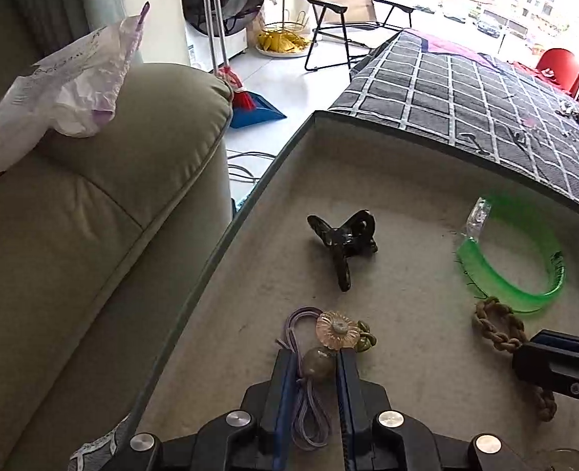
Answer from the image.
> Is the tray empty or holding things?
Holding a few small items
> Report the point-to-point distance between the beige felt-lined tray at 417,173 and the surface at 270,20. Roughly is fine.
2.04 meters.
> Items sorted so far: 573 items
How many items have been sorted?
573 items
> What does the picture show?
A beige tray holding a black hair clip, a green ring-shaped band and some cords sits beside a sofa, with black gripper parts at the bottom and right edges.
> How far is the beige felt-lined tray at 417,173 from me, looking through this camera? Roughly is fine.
0.18 meters.
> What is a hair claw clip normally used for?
Holding hair in place
